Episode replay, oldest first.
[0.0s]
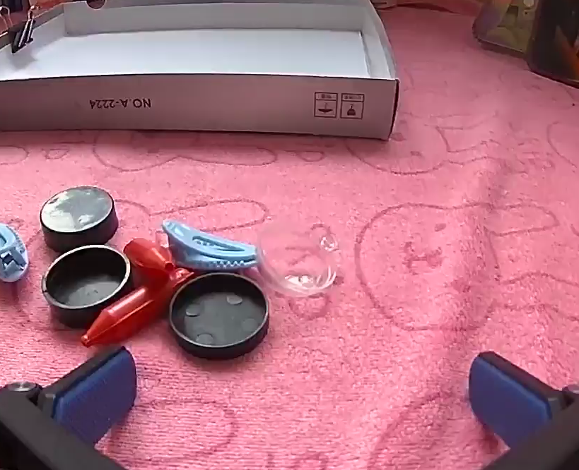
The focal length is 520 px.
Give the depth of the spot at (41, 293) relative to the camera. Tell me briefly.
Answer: It's about 189 millimeters away.
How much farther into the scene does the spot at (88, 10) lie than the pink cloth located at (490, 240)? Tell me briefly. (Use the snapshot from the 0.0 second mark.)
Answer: It's 248 millimeters farther away.
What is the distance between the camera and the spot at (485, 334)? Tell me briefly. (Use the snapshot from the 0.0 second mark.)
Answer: I'd estimate 175 millimeters.
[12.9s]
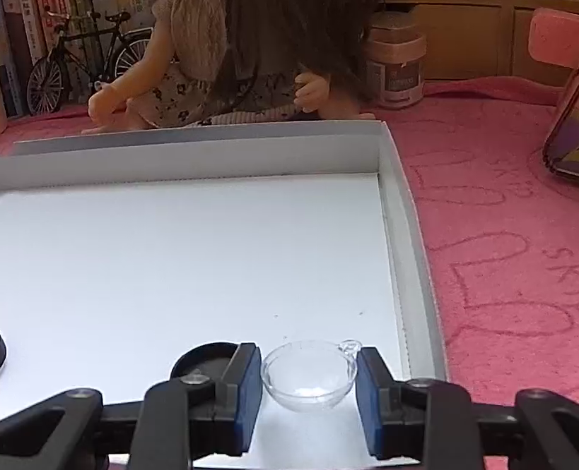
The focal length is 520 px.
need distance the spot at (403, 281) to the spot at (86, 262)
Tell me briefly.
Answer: It's about 161 millimeters.
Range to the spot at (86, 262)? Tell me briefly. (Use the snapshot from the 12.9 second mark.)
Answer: Approximately 263 millimeters.
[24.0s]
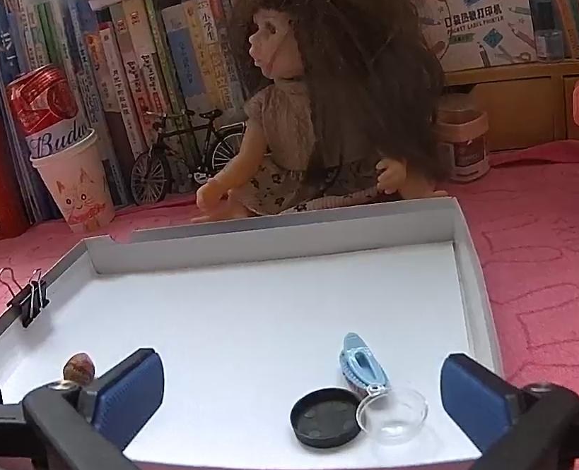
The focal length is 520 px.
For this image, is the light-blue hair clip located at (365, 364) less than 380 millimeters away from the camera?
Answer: Yes
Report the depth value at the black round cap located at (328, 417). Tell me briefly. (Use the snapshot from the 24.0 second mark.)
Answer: Looks like 233 millimeters.
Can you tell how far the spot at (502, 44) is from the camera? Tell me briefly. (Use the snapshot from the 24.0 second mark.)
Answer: The depth is 460 millimeters.
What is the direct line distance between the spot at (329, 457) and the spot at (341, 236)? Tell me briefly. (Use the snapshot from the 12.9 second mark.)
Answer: Estimated: 129 millimeters.
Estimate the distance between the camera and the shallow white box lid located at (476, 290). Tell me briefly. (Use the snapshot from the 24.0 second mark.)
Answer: Looks like 259 millimeters.
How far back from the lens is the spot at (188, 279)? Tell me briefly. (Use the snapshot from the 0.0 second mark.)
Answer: I'd say 185 millimeters.
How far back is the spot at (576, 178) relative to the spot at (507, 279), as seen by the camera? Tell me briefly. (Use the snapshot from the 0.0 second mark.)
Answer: My estimate is 65 millimeters.
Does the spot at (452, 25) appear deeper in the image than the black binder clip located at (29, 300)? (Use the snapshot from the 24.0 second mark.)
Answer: Yes
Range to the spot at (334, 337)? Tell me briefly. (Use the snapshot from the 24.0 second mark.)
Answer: Close to 294 millimeters.
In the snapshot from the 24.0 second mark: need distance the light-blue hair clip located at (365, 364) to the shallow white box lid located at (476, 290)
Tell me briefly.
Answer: My estimate is 69 millimeters.
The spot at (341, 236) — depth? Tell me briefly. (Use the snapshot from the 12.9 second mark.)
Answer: Around 266 millimeters.
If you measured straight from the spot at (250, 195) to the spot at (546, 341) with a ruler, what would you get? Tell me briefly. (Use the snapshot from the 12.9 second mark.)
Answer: Looks like 182 millimeters.
